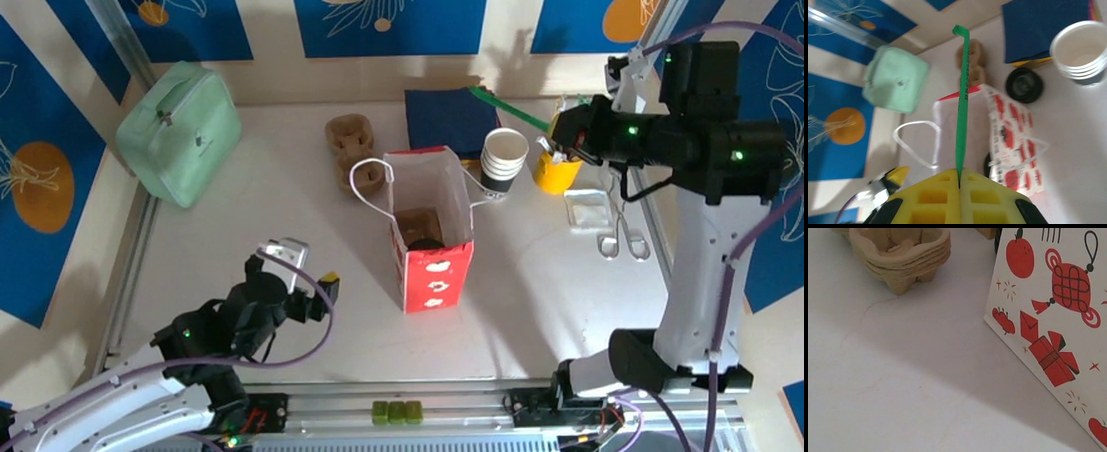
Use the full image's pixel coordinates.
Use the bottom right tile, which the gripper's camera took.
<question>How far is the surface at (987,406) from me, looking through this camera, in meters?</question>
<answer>0.306</answer>
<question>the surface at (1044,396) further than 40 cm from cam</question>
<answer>no</answer>
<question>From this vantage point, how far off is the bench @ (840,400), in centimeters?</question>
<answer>30.2</answer>
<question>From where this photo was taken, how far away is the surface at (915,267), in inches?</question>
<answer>13.7</answer>
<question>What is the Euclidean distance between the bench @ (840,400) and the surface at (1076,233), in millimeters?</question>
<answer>249</answer>
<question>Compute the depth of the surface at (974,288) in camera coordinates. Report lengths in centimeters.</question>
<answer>40.7</answer>
